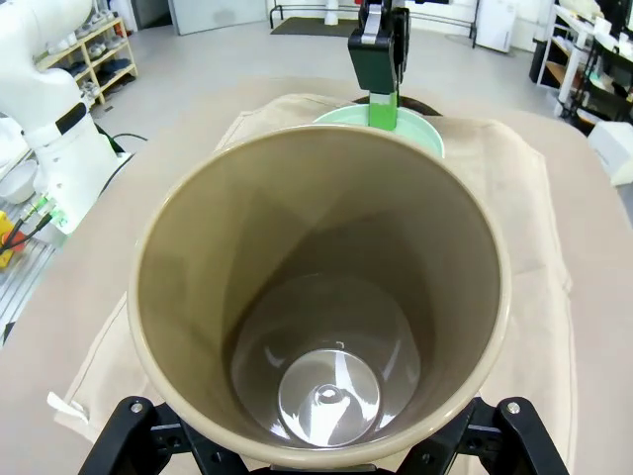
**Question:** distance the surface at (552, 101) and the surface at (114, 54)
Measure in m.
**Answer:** 3.67 m

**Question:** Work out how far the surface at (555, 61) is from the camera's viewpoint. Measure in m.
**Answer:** 2.21 m

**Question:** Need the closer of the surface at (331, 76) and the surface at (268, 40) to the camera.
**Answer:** The surface at (331, 76)

